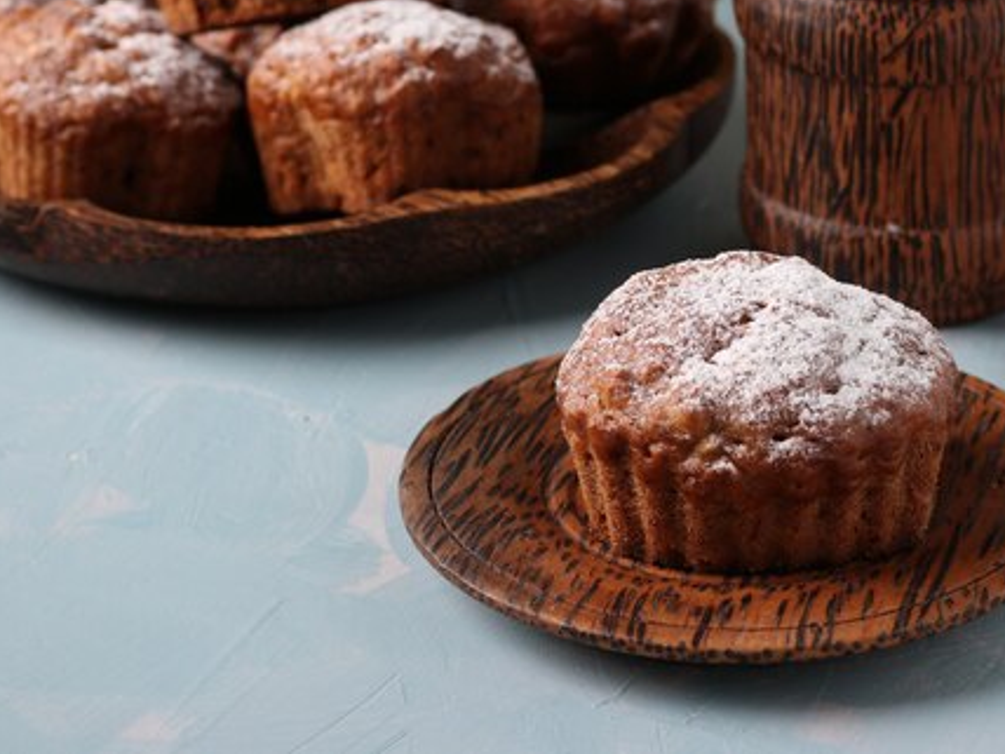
the muffin at pixel [754, 416] depth (from camera) - 55.3 cm
the wooden plate at pixel [705, 616] depth (from camera) - 54.4 cm
the wooden mug at pixel [938, 102] depth (from camera) - 65.4 cm
